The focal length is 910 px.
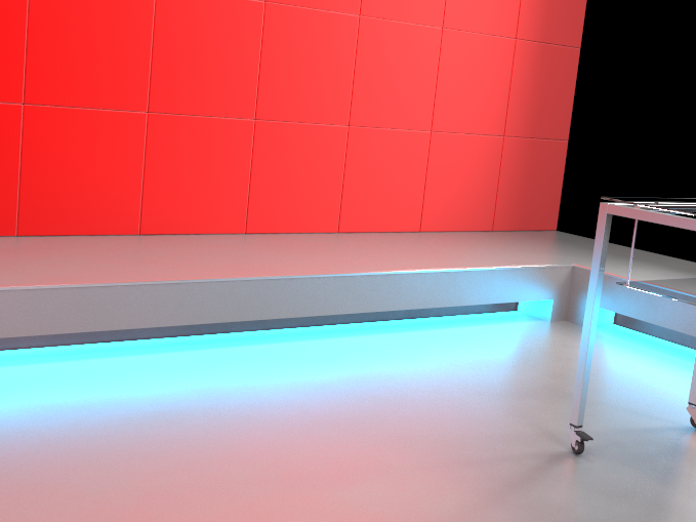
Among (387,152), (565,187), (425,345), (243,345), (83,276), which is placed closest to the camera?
(83,276)

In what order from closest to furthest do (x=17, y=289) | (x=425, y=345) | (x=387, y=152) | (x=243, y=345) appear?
(x=17, y=289)
(x=243, y=345)
(x=425, y=345)
(x=387, y=152)

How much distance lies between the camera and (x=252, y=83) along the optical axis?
383cm

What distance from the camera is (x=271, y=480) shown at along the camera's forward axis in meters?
2.12

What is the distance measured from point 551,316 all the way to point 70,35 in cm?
232

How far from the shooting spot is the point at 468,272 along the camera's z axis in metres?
3.68

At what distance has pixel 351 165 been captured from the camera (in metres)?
4.22

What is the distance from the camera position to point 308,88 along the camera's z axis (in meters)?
3.99

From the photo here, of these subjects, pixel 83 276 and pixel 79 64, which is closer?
pixel 83 276

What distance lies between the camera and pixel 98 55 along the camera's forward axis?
134 inches

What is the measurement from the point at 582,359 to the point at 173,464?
43.4 inches

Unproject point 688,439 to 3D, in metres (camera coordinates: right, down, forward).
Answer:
(0.98, 0.51, 2.73)

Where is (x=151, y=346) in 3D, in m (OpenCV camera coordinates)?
(-0.66, 0.29, 3.03)

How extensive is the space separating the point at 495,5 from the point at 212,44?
160 centimetres

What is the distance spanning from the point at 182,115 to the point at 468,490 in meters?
2.09

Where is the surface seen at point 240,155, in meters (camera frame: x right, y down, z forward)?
(-0.46, -0.45, 3.86)

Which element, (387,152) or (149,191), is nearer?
(149,191)

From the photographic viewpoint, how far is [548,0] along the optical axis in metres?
4.75

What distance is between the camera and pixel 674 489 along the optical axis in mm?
2347

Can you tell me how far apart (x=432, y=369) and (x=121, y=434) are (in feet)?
3.96

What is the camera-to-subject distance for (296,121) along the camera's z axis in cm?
400

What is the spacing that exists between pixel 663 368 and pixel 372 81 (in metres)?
1.77

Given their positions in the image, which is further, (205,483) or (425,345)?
(425,345)
